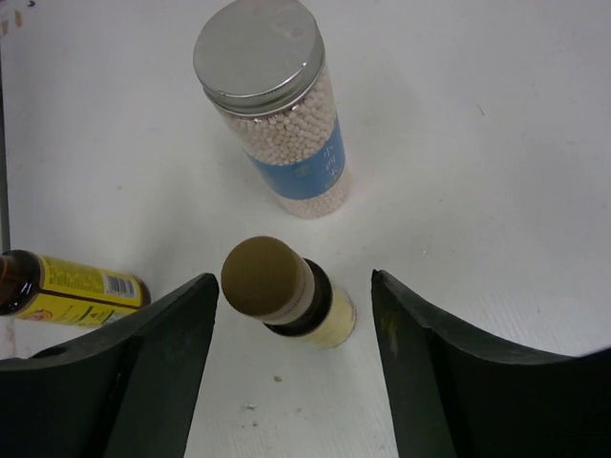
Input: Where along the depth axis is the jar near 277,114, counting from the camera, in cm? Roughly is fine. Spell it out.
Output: seventeen centimetres
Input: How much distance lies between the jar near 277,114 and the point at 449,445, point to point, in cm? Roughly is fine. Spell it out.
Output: fourteen centimetres
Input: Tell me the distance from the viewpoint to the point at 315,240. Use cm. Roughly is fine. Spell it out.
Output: twenty-eight centimetres
